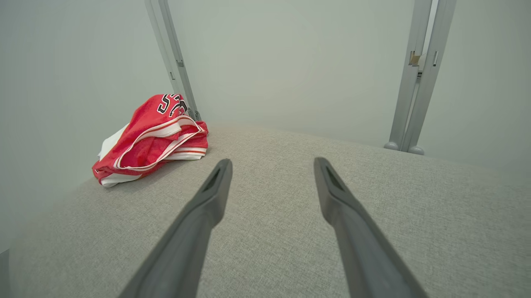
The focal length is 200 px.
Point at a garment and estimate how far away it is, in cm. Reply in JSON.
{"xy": [163, 137], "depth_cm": 37.6}
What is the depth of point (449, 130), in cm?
53.5
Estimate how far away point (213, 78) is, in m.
0.97
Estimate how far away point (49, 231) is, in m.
0.30
